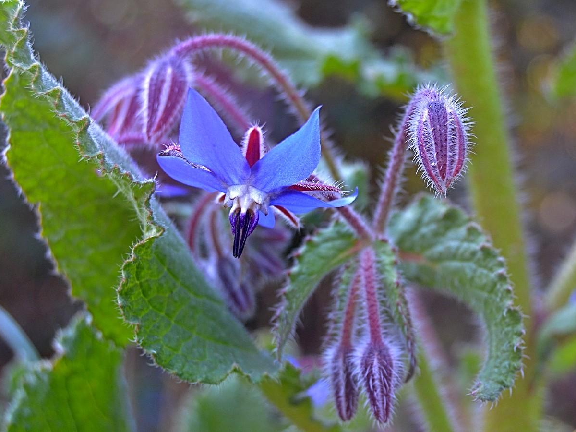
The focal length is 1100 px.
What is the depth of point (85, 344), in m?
0.17
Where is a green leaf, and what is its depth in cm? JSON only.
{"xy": [465, 280], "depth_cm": 15.1}
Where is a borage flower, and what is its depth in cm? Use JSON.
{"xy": [248, 168], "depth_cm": 13.3}
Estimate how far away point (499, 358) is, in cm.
14.0
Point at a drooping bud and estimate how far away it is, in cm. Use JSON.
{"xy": [376, 349], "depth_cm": 14.3}
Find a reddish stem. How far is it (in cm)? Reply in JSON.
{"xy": [396, 164], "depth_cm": 14.5}
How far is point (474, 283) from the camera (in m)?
0.15
